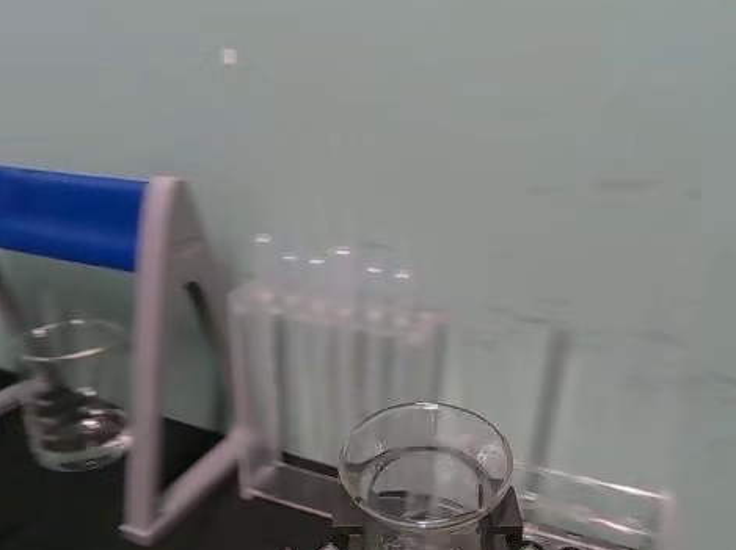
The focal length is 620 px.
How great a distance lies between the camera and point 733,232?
375 millimetres

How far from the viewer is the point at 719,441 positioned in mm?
411

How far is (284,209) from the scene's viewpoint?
51.9 centimetres

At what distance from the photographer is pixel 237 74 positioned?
1.651 ft

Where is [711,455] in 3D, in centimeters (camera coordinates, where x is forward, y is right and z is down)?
(41.6, 24.2, 12.7)

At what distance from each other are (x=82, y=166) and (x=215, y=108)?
6.86 inches

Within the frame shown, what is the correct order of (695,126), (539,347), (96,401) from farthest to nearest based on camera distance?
(96,401), (539,347), (695,126)

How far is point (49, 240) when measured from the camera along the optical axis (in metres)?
0.500

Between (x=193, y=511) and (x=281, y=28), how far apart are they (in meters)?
0.388

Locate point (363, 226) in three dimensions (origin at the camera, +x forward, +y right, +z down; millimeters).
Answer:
(490, -3, -38)

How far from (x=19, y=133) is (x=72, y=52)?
11.6 cm

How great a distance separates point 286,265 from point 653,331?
0.871 feet

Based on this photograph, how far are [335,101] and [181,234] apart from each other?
0.495 feet

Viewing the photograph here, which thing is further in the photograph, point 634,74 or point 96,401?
point 96,401

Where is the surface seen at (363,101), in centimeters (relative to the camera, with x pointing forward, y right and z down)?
(46.1, -0.3, -12.7)

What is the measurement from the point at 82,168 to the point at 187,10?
0.647 feet

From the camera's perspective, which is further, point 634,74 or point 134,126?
point 134,126

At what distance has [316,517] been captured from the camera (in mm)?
495

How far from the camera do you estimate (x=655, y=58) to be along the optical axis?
1.215 ft

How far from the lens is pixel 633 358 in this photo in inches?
16.64

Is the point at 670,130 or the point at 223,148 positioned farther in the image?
the point at 223,148

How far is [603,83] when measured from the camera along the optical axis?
1.268ft

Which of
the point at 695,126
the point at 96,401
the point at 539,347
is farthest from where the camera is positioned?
the point at 96,401
